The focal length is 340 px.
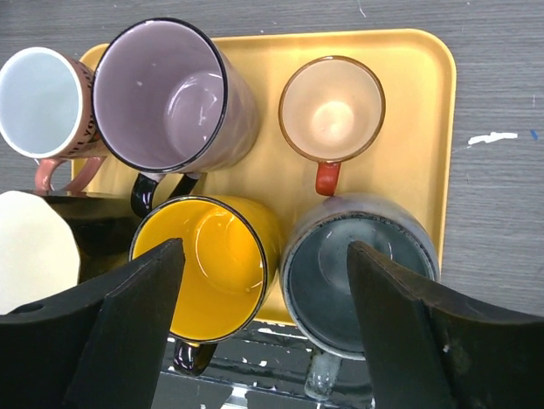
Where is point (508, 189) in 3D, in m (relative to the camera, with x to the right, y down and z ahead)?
(0.167, -0.011, 0.241)

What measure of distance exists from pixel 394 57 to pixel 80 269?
0.249 m

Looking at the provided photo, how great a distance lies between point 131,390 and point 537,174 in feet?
0.903

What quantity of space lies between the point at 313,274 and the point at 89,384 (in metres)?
0.182

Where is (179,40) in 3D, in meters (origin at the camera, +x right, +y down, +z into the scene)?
(-0.057, -0.101, 0.210)

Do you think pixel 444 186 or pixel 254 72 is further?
pixel 254 72

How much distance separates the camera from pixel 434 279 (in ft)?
0.562

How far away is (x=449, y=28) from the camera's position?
0.243m

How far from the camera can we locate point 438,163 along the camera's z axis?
244mm

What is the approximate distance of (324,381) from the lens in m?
0.194

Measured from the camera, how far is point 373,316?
112 millimetres

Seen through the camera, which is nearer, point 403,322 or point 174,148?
point 403,322

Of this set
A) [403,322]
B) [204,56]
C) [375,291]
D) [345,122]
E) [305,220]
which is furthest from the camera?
[345,122]

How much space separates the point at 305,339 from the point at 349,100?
0.189 metres

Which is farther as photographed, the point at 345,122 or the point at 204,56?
the point at 345,122

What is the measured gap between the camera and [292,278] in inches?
7.66

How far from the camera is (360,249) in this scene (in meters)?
0.130

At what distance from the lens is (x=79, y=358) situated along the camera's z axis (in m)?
0.069

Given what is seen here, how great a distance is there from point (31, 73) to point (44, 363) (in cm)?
23.5

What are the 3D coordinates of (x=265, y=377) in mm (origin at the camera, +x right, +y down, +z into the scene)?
(-6, 146, 287)

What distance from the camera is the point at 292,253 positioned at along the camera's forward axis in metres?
0.185

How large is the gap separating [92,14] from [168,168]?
207mm

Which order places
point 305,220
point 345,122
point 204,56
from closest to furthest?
point 305,220 → point 204,56 → point 345,122
